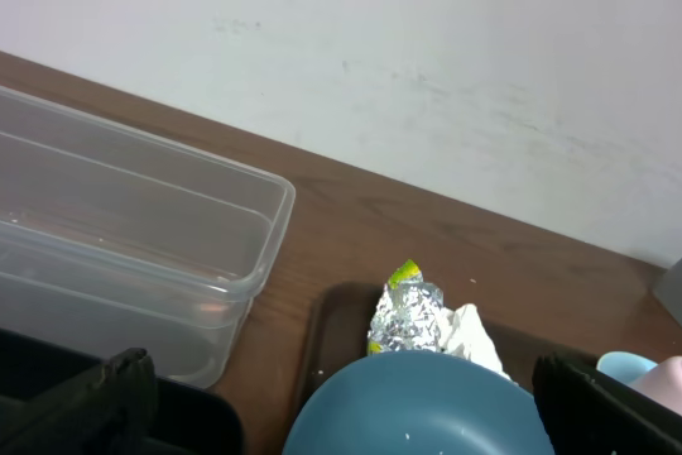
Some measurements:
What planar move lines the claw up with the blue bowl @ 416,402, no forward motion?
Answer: 4.8 cm to the right, then 15.3 cm down
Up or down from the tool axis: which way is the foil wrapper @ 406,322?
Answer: down
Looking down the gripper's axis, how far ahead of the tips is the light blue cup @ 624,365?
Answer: 18.3 cm
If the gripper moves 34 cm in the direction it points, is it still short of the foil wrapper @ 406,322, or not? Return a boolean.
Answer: false
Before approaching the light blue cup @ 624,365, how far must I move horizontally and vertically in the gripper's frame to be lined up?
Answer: 23.3 cm to the right, then 17.9 cm down
